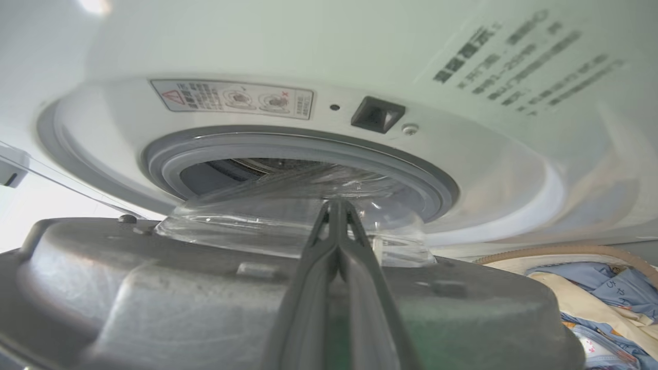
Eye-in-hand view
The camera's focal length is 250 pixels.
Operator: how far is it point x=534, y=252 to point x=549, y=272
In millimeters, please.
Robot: ~59mm
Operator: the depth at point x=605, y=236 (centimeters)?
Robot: It's 25.8cm away.
